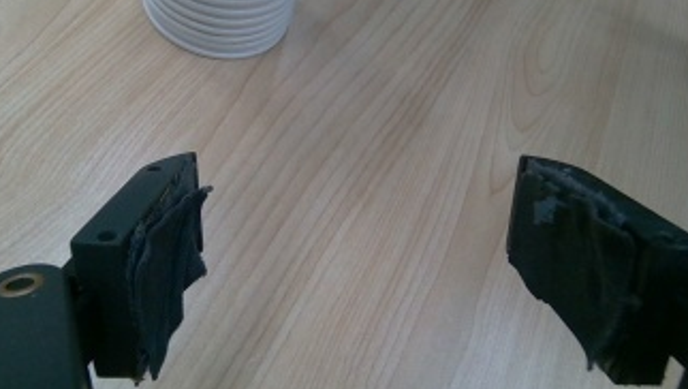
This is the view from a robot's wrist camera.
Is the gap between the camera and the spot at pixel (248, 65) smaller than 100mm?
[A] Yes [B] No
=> [B]
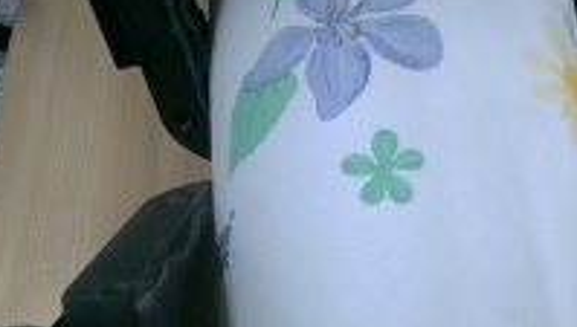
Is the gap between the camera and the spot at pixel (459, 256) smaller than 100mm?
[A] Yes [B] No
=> [A]
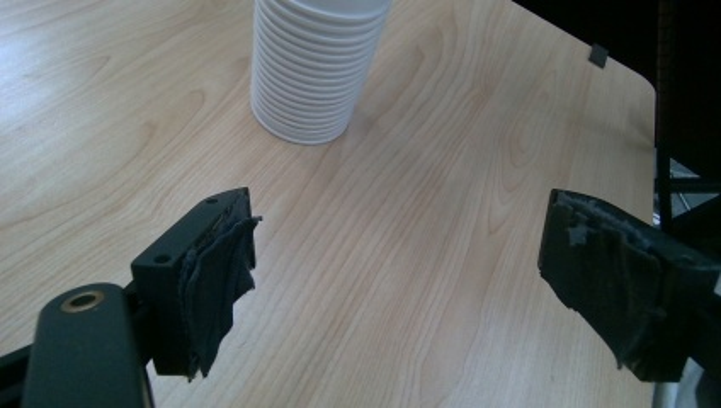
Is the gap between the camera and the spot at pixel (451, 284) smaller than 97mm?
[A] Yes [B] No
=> [B]
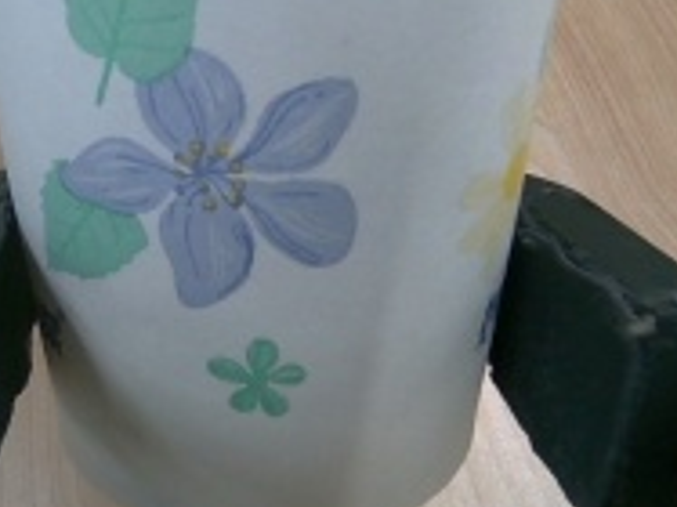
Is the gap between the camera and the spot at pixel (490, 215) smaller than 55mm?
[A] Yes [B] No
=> [B]
